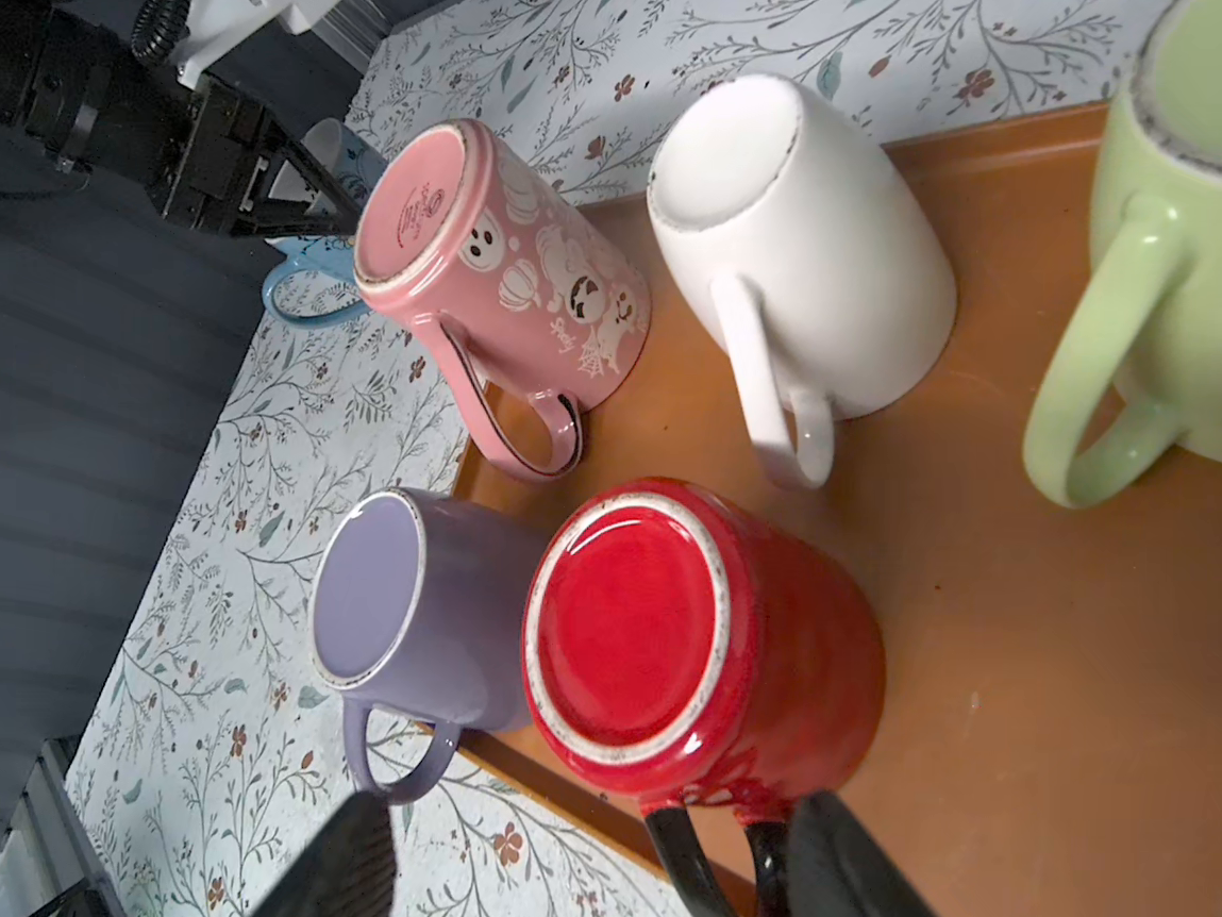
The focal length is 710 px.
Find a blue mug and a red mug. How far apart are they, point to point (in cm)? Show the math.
Blue mug: at (320, 256), depth ≈ 43.8 cm
Red mug: at (703, 646), depth ≈ 17.9 cm
Difference across the image ≈ 24.5 cm
Depth difference = 43.8 − 17.9 = 25.9 cm
Straight-line distance = √(difference across the image² + depth difference²) = √(24.5² + 25.9²) = 35.7 cm
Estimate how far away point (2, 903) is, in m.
0.584
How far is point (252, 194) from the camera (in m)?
0.367
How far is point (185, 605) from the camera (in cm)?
56.9
